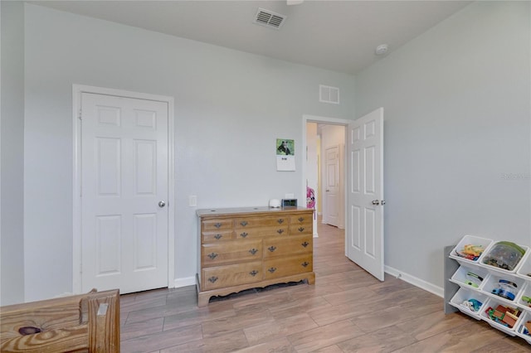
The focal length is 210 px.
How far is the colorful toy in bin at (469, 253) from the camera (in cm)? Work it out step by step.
Endpoints: (455, 251), (479, 257)
True size ≈ 21.3 cm
Size in pixels = √((479 - 455)² + (257 - 251)²) = 25 px
Depth = focal length · true size / size in pixels = 210 · 21.3 / 25 = 178.9 cm
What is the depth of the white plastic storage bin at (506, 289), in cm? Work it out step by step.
Endpoints: (485, 282), (522, 291)
True size ≈ 31.0 cm
Size in pixels = √((522 - 485)² + (291 - 282)²) = 38 px
Depth = focal length · true size / size in pixels = 210 · 31.0 / 38 = 171.3 cm
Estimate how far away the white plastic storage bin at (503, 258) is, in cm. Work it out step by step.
Endpoints: (480, 263), (527, 249)
True size ≈ 38.2 cm
Size in pixels = √((527 - 480)² + (263 - 249)²) = 49 px
Depth = focal length · true size / size in pixels = 210 · 38.2 / 49 = 163.7 cm
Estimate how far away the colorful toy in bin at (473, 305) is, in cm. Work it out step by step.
Endpoints: (463, 301), (479, 310)
True size ≈ 16.0 cm
Size in pixels = √((479 - 463)² + (310 - 301)²) = 18 px
Depth = focal length · true size / size in pixels = 210 · 16.0 / 18 = 186.7 cm
